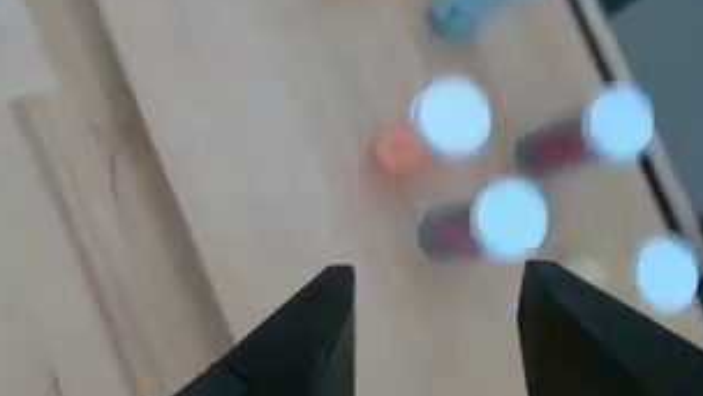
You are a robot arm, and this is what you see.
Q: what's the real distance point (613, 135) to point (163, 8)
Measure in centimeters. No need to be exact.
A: 18 centimeters or so.
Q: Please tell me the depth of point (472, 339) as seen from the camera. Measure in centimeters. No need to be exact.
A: About 31 centimeters.
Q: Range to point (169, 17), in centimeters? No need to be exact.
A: Close to 29 centimeters.
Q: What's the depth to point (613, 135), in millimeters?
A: Its depth is about 265 millimeters.
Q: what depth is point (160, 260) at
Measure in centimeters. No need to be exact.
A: Looks like 32 centimeters.
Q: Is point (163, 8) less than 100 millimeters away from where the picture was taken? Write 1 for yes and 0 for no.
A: 0
